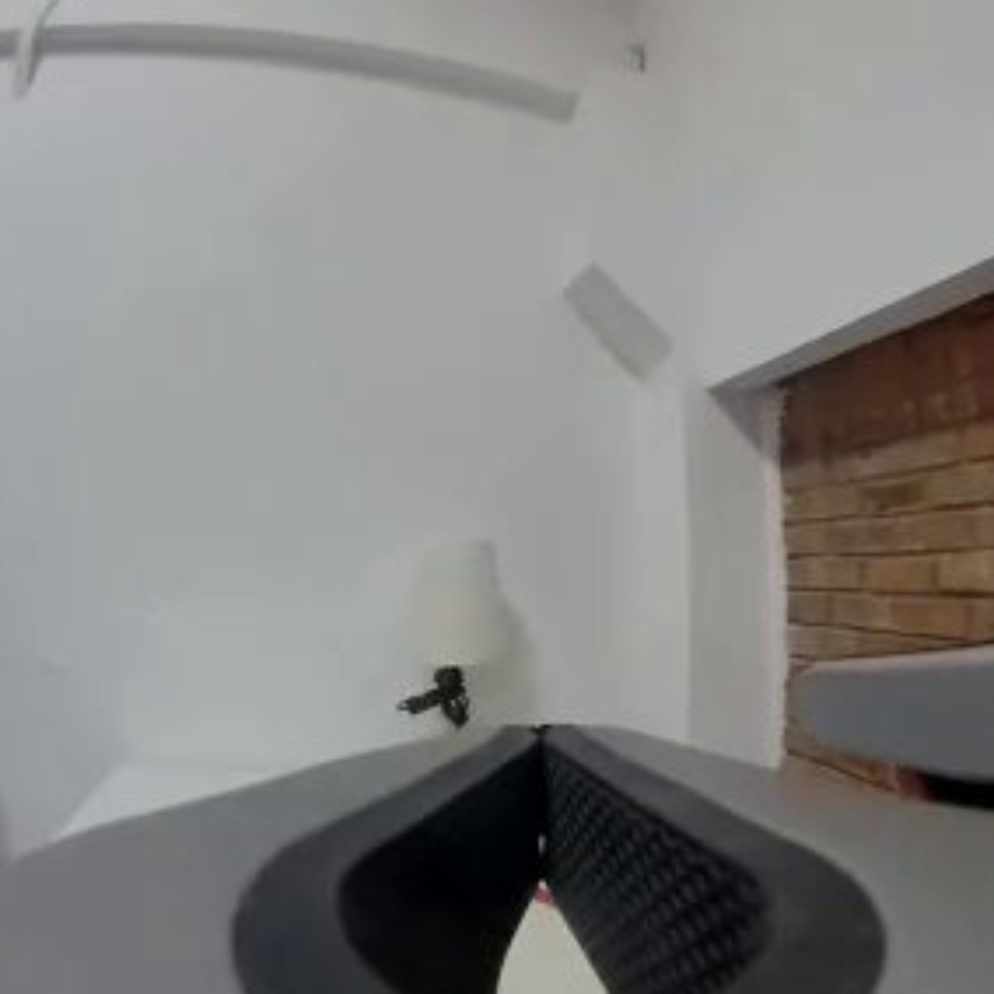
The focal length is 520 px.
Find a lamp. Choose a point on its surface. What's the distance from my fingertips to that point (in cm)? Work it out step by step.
Where the fingertips would meet: pixel (580, 699), depth ≈ 11.0 cm
Lamp: pixel (460, 621), depth ≈ 73.0 cm
Forward = object depth − fingertip depth = 73.0 − 11.0 = 62.0 cm
Right of the fingertips ≈ -12.8 cm
Down from the fingertips ≈ 18.2 cm
Distance = √(forward² + right² + down²) = √(62.0² + (-12.8)² + 18.2²) = 65.9 cm
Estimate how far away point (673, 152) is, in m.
1.089
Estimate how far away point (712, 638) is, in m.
0.886
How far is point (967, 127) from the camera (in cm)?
47.6
